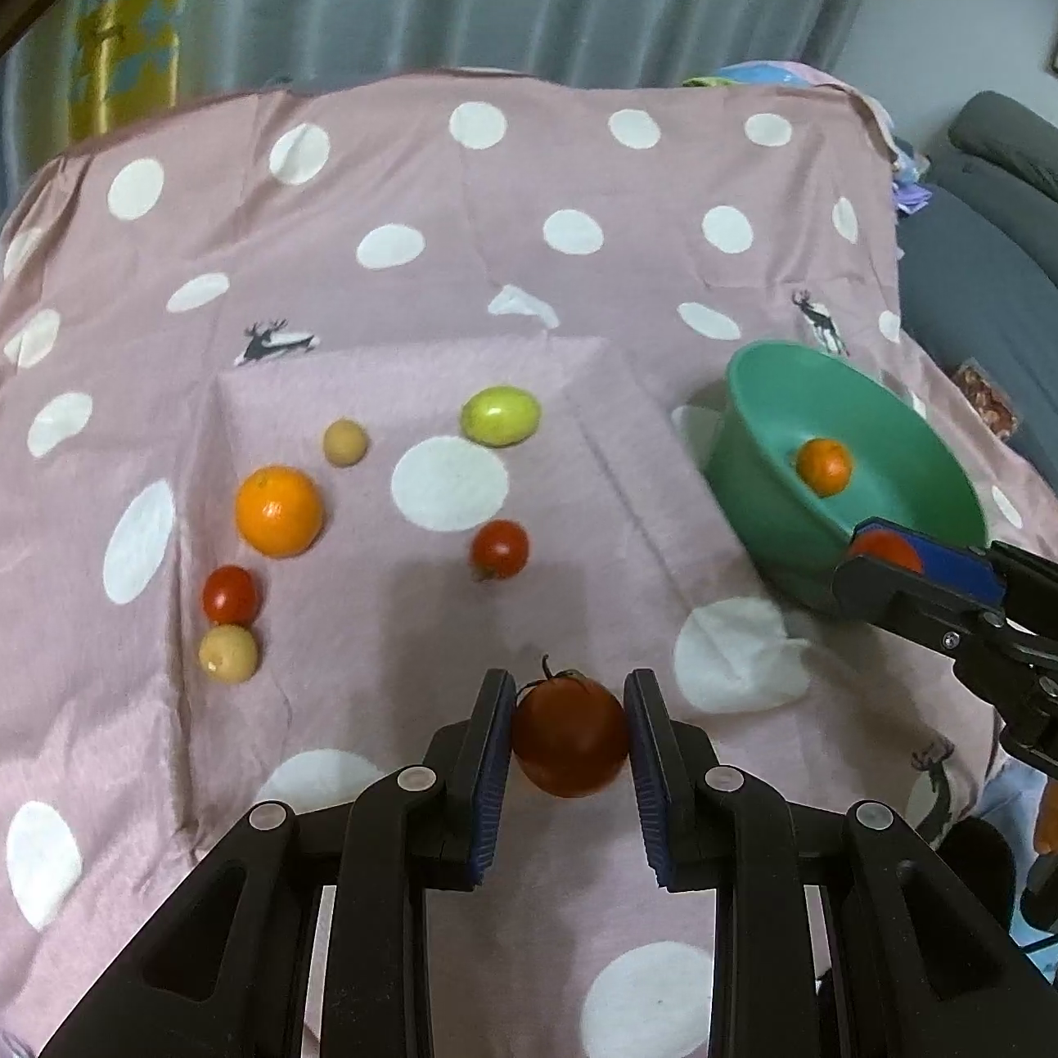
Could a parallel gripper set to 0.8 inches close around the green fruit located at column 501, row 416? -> Nope.
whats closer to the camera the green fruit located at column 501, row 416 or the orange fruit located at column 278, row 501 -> Pretty sure it's the orange fruit.
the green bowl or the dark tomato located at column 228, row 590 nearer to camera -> Closer: the dark tomato
